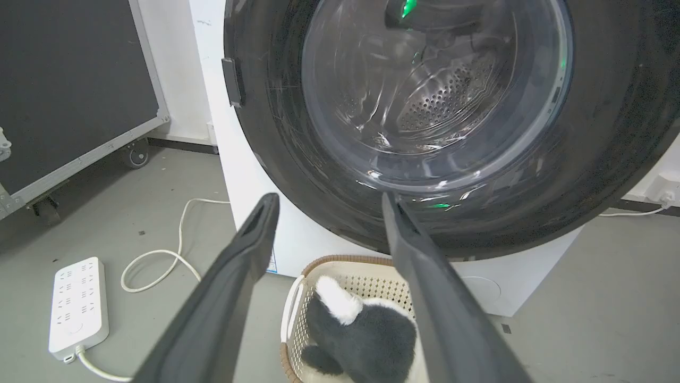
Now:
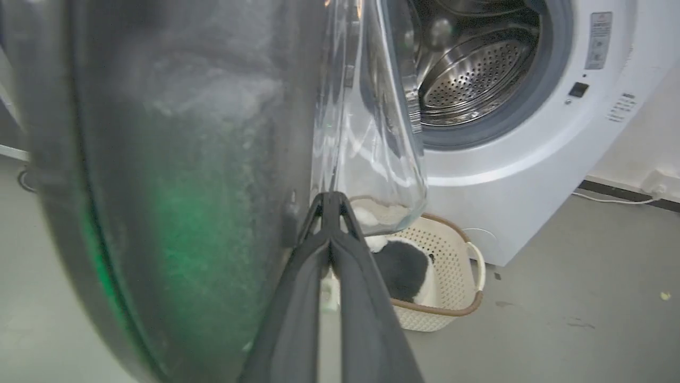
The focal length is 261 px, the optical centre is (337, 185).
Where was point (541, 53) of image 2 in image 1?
[523, 57]
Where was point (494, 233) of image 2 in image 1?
[495, 281]
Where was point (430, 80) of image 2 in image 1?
[399, 102]
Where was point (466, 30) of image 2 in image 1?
[431, 45]
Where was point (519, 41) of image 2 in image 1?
[493, 51]
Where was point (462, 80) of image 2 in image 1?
[435, 99]
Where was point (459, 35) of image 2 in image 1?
[424, 52]
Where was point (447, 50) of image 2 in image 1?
[413, 68]
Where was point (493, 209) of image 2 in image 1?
hidden
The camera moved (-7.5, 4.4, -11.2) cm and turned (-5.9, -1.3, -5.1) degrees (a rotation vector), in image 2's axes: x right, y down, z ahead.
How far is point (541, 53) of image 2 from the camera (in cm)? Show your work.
Same point in image 1: (523, 57)
Lens distortion: too large to triangulate
Depth by eye ≈ 39.7 cm
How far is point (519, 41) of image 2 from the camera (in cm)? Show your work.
Same point in image 1: (493, 51)
Lens distortion: too large to triangulate
Depth by eye ≈ 62.7 cm
